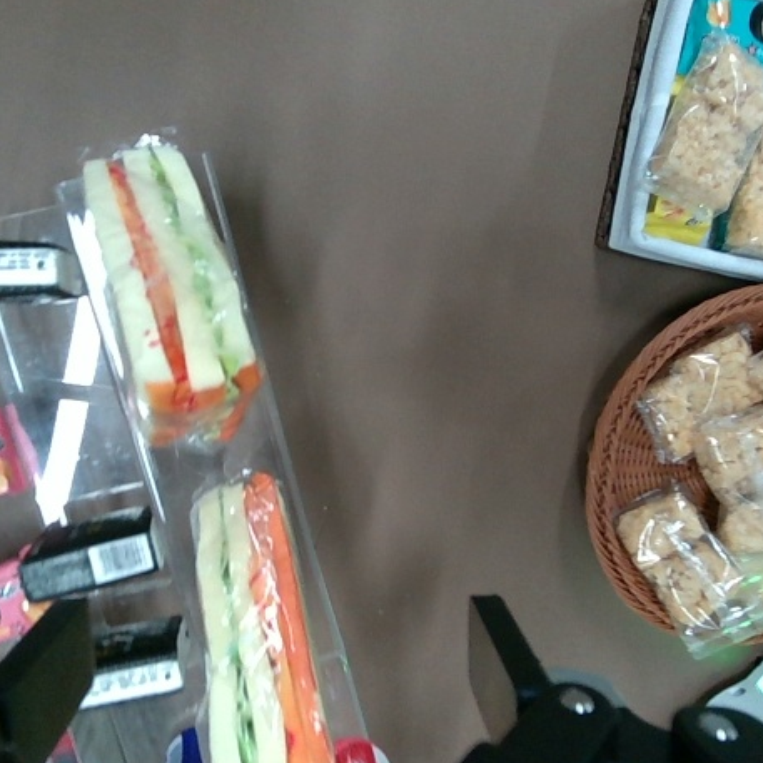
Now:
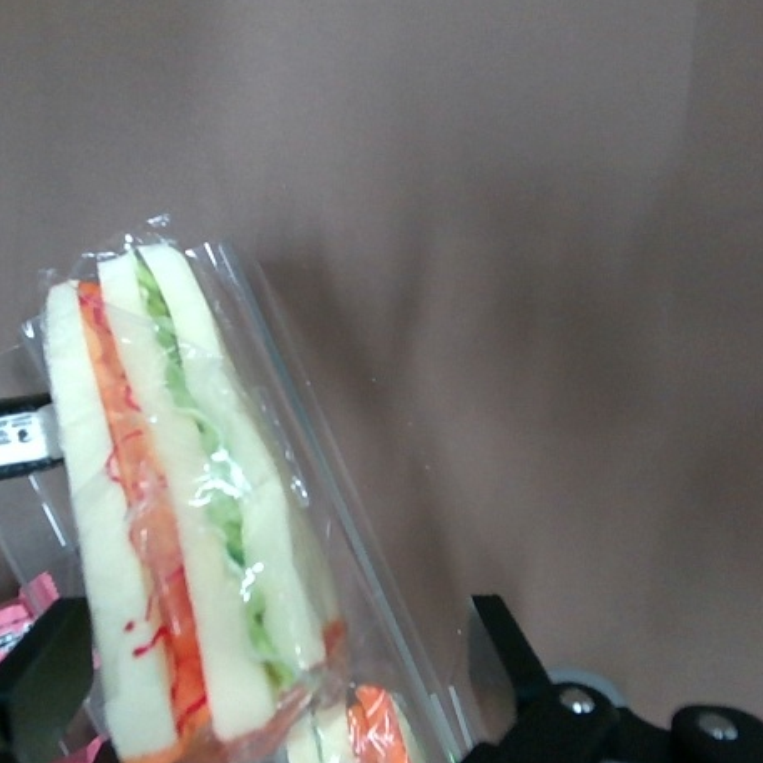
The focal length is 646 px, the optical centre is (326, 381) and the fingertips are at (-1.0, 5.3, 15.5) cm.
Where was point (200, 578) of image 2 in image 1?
[188, 317]
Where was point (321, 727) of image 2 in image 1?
[225, 492]
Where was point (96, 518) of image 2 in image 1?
[125, 284]
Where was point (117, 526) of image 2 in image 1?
[139, 289]
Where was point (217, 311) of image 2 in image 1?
[201, 192]
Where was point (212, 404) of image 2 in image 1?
[198, 238]
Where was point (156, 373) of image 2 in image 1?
[162, 217]
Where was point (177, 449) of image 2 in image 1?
[175, 256]
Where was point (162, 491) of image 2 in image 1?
[166, 275]
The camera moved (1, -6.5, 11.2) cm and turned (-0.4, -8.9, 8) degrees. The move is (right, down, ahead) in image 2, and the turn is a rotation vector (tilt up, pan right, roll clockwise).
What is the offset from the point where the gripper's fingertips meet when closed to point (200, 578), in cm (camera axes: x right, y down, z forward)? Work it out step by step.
Same point in image 1: (188, 317)
Lens distortion: small
Without the rotation = (188, 317) rotated by (0.4, 8.9, -8) degrees = (282, 326)
Shift in y = 326 - 578 = -252 px
Pixels from centre = 326 - 381 = -55 px
Depth = (focal length * move down - pixels from centre * move ahead) / shift = (646 * (-6.5) - (-55) * 11.2) / (-252) = (-4199 - (-616)) / (-252) = -3583 / (-252) = 14.2 cm
Right of the camera = (x - centre x) * depth / focal length = (200 - 326) * 14.2 / 646 = -2.8 cm
Down from the camera = (y - centre y) * depth / focal length = (578 - 381) * 14.2 / 646 = 4.3 cm
Offset = (right, down, depth) - fingertips = (-2.8, 4.3, 14.2) - (-1.0, 5.3, 15.5) = (-1.8, -1.0, -1.3) cm
Between the fingers? maybe
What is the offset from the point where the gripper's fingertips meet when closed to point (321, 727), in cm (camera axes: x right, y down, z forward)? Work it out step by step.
Same point in image 1: (225, 492)
Lens distortion: small
Without the rotation = (225, 492) rotated by (0.4, 8.9, -8) degrees = (342, 492)
Shift in y = 492 - 727 = -235 px
Pixels from centre = 492 - 381 = 111 px
Depth = (focal length * move down - pixels from centre * move ahead) / shift = (646 * (-6.5) - 111 * 11.2) / (-235) = (-4199 - 1243.2) / (-235) = -5442.2 / (-235) = 23.2 cm
Right of the camera = (x - centre x) * depth / focal length = (321 - 326) * 23.2 / 646 = -0.2 cm
Down from the camera = (y - centre y) * depth / focal length = (727 - 381) * 23.2 / 646 = 12.4 cm
Offset = (right, down, depth) - fingertips = (-0.2, 12.4, 23.2) - (-1.0, 5.3, 15.5) = (0.8, 7.1, 7.7) cm
Between the fingers? no
